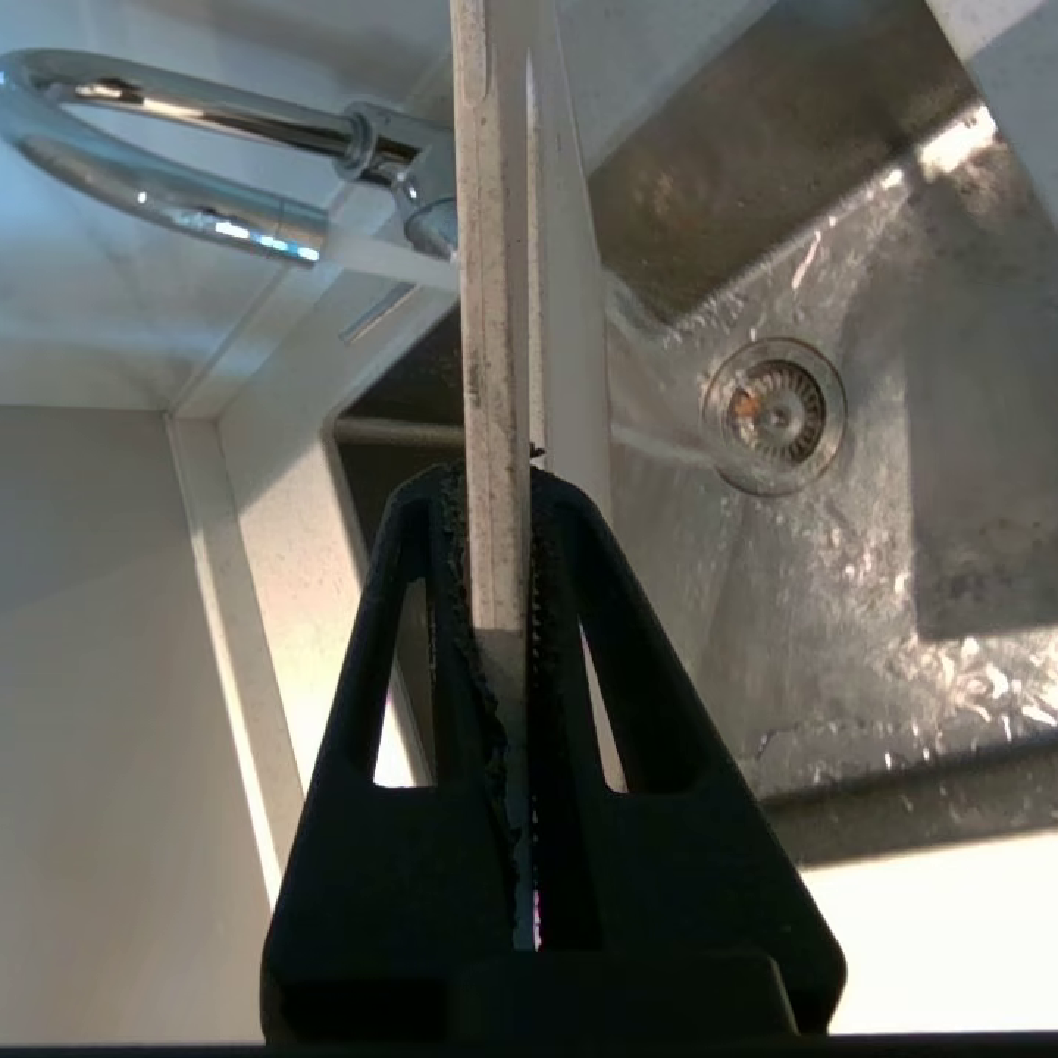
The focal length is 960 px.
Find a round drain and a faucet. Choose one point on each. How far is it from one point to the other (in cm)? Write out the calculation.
Round drain: at (773, 394), depth ≈ 69.4 cm
Faucet: at (387, 149), depth ≈ 54.4 cm
Difference in the image plane ≈ 30.5 cm
Depth difference = 69.4 − 54.4 = 15.0 cm
Distance = √(difference in the image plane² + depth difference²) = √(30.5² + 15.0²) = 34.0 cm
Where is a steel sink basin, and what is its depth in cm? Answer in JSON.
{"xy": [982, 644], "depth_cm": 58.3}
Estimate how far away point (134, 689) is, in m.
0.793
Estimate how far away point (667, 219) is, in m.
0.623
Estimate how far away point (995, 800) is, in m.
0.573
